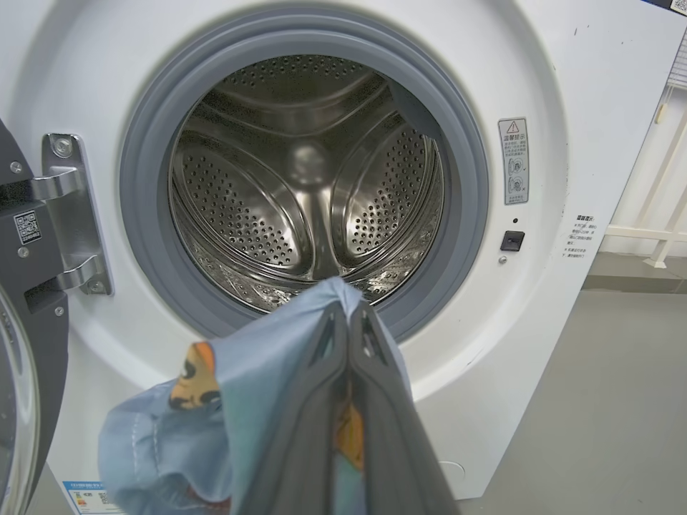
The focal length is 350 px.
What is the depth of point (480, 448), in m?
0.49
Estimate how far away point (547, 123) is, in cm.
31.2
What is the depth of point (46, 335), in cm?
25.8
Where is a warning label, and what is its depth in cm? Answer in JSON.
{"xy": [513, 127], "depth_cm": 31.6}
